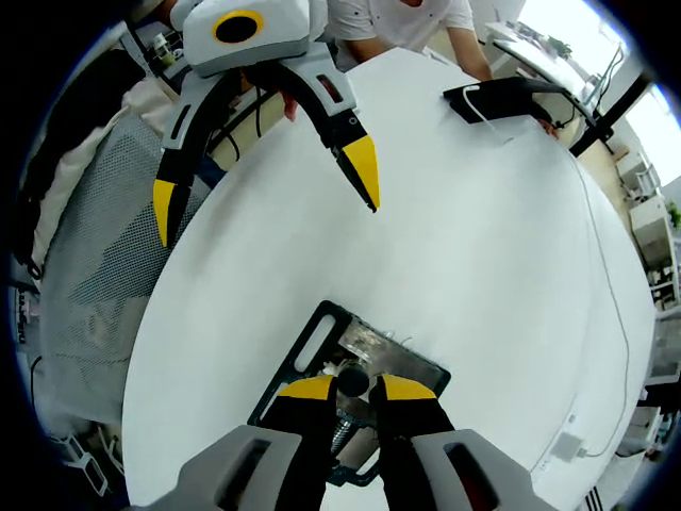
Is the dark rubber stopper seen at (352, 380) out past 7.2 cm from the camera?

Yes.

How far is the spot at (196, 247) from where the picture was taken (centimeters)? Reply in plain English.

In camera coordinates, the spot at (196, 247) has a depth of 20.3 cm.

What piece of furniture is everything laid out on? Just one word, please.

Table

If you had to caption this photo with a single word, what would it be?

Robotics

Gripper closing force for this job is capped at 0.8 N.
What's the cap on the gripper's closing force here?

0.8 N

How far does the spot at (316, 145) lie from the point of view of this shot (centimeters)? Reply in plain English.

Seen from the camera, the spot at (316, 145) lies at a depth of 23.0 cm.

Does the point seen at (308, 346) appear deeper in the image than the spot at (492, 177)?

No.

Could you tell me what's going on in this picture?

A gripper with yellow-marked fingers reaches over a black tray-like object with handles on a white table, while another similar gripper hangs nearby and a person in a white shirt sits at the far side.

